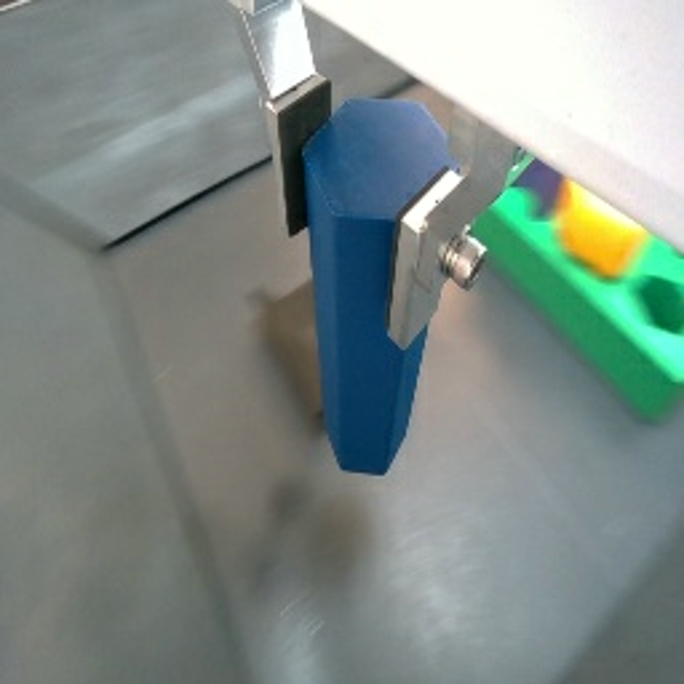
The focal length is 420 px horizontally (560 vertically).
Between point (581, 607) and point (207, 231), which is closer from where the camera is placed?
point (581, 607)

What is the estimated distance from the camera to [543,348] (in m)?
0.395

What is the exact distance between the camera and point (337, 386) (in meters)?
0.172

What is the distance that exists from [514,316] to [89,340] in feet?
1.333

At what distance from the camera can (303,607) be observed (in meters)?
0.304

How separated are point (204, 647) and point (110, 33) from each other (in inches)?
19.27

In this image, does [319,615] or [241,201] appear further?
[241,201]

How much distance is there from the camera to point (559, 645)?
0.285 metres

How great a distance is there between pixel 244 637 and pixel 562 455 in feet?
0.901

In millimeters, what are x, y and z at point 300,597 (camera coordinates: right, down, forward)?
(-25, 142, 307)

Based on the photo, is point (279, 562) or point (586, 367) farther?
point (586, 367)

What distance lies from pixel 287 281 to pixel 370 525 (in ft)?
0.695

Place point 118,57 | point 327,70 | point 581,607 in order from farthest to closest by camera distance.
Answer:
point 327,70
point 118,57
point 581,607

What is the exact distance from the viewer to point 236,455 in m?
0.360

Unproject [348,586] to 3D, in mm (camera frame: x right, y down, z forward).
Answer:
(11, 137, 310)

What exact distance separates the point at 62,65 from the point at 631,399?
2.055ft

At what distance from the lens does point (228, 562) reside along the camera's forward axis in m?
0.321

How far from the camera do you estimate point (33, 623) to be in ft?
0.748

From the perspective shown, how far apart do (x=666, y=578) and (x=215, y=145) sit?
0.540 metres

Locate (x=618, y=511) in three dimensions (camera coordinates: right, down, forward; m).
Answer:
(0.223, 0.100, 0.324)

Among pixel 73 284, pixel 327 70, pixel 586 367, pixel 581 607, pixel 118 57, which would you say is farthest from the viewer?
pixel 327 70

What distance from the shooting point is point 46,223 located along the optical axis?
0.449 metres

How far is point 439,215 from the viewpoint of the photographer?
10.3 cm
